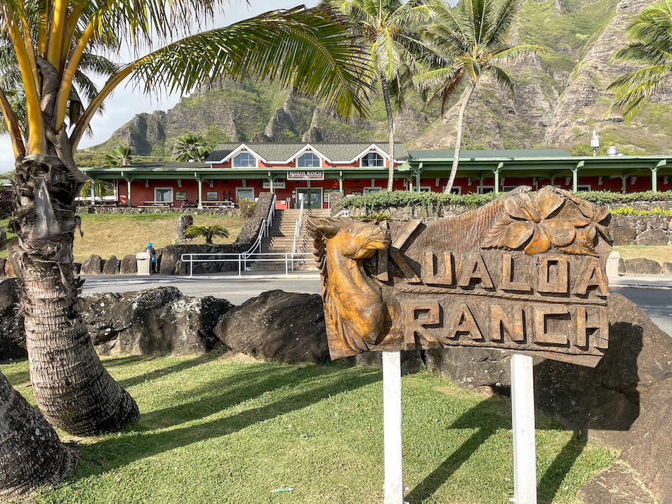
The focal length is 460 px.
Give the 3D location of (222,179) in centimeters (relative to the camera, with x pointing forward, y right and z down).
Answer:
(3333, -816, -525)

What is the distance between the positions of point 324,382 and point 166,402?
67.5 inches

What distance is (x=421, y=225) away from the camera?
315 cm

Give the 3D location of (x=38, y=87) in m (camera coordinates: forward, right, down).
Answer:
(3.80, -2.45, -1.35)

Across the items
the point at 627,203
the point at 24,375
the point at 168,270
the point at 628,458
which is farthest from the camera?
the point at 627,203

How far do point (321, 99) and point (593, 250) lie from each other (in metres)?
3.52

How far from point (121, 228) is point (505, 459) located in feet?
85.9

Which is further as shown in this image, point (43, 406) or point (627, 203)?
point (627, 203)

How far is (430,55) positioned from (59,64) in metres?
23.8

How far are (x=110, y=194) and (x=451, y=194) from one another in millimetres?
30408

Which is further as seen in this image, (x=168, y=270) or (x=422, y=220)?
(x=168, y=270)

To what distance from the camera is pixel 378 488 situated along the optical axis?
319cm

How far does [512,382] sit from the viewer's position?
3040mm

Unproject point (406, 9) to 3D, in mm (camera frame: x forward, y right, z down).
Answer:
(22625, 3444, -11891)

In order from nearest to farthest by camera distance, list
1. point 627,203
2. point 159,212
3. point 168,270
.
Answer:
1. point 168,270
2. point 627,203
3. point 159,212

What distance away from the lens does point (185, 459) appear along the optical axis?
3562mm

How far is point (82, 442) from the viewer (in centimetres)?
383

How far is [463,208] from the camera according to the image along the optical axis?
934 inches

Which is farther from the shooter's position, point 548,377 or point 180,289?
point 180,289

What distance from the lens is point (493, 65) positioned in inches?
936

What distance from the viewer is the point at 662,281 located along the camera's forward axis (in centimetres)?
1393

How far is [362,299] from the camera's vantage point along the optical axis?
9.93 feet

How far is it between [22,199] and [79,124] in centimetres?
95
